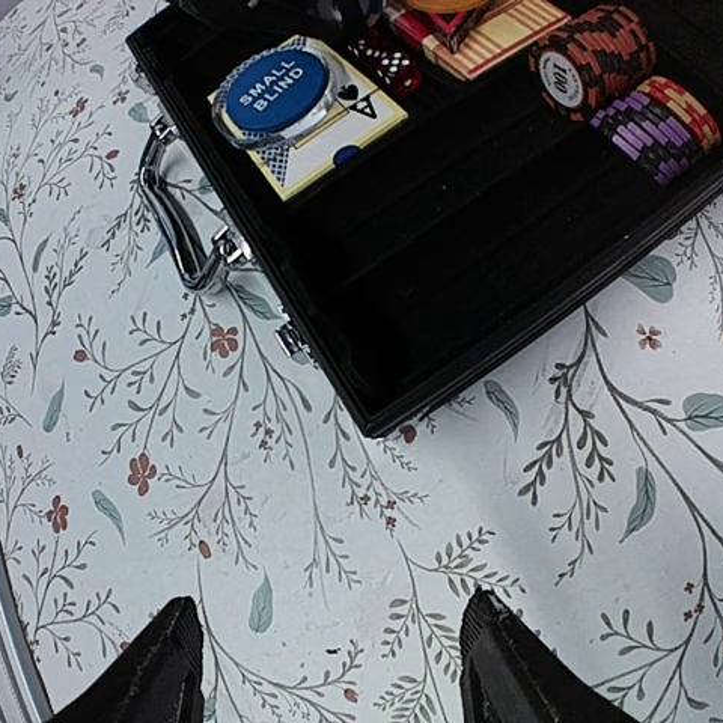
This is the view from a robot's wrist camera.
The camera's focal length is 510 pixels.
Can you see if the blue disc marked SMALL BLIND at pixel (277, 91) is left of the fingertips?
Yes
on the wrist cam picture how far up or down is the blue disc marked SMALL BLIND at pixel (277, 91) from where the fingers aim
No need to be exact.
Up: 11 centimetres
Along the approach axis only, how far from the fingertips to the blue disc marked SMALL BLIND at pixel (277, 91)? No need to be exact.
17 centimetres
